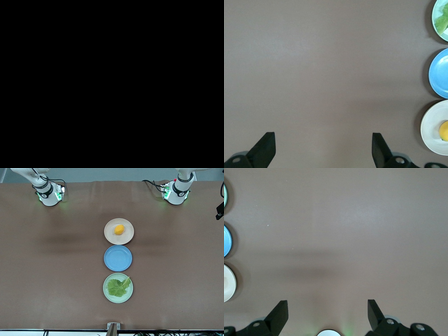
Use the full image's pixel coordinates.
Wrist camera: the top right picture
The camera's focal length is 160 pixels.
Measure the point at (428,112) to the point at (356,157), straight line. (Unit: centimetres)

About 33.5cm apart.

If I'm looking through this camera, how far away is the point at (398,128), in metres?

Close to 0.662m.

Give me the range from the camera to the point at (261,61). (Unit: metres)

Roughly 0.625m.

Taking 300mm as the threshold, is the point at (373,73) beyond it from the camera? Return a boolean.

True

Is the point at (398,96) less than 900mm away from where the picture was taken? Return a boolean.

True

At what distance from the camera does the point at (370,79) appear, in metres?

It's about 0.635m away.

